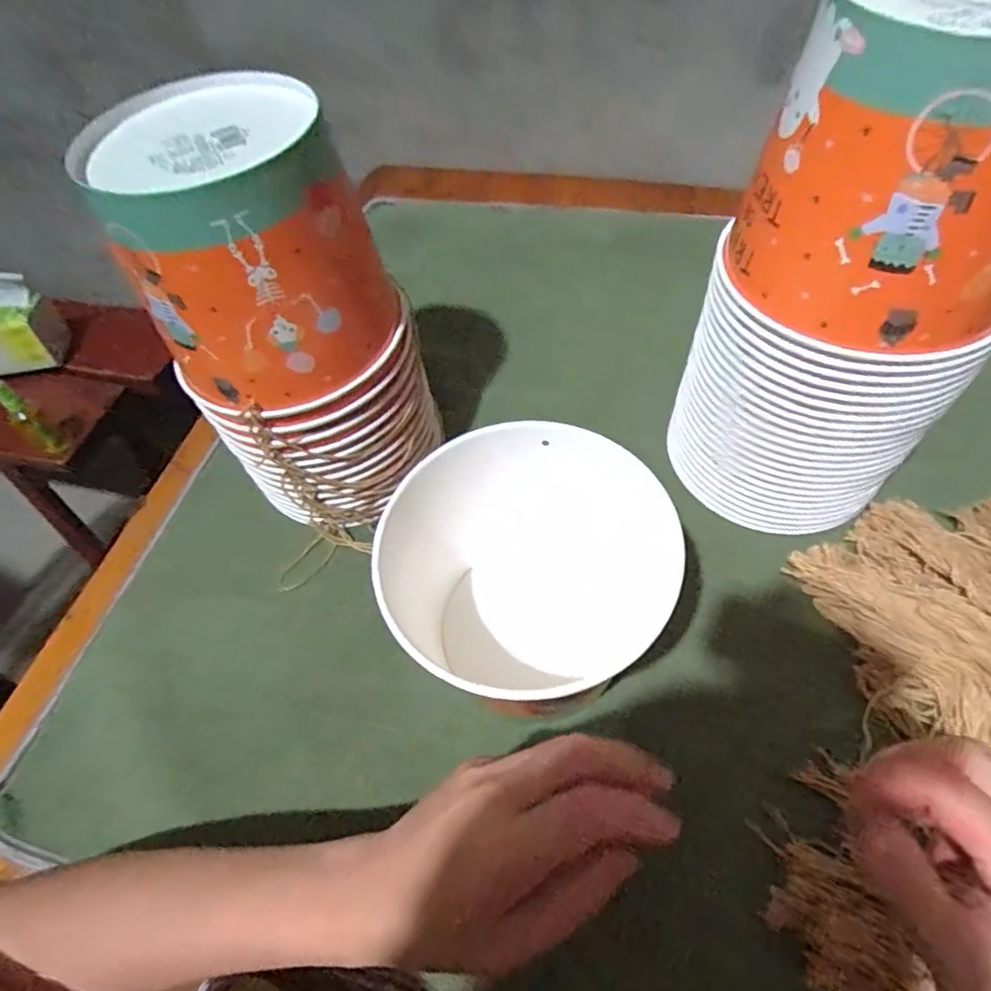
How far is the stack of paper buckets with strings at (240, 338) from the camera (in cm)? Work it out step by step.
Edges: (127, 100), (363, 548)
Actual size ≈ 35.9 cm
Size in the image = √((363 − 127)² + (548 − 100)²) = 506 px
Focal length ≈ 580 px
Depth = focal length × actual size / size in the image = 580 × 35.9 / 506 = 41.2 cm
